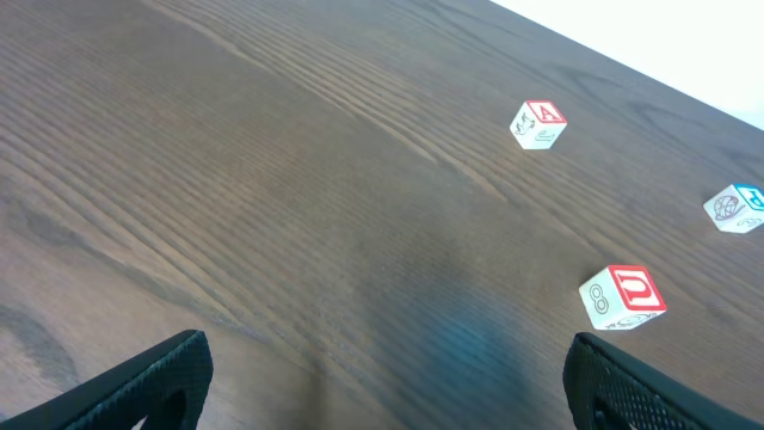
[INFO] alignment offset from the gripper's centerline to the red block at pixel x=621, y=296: right 14.2 cm / down 7.2 cm
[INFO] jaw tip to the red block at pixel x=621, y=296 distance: 19.6 cm
